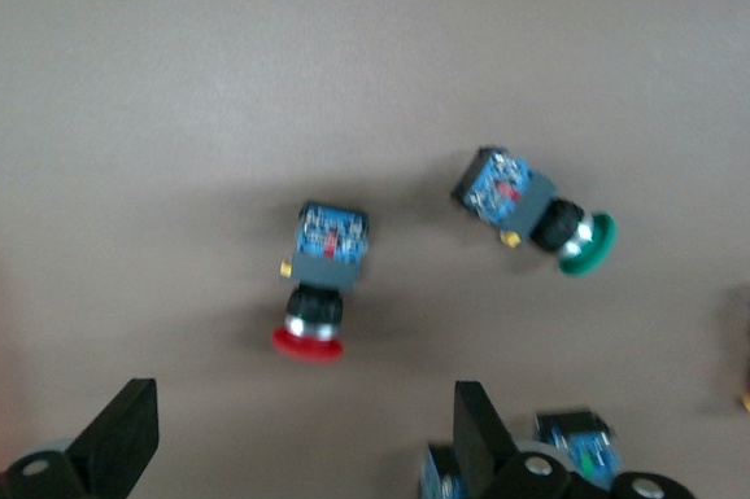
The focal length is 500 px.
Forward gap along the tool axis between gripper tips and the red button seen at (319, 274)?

Around 3.5 inches.

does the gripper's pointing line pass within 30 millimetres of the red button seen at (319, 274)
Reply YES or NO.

YES.

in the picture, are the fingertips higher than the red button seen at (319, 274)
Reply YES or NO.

NO.

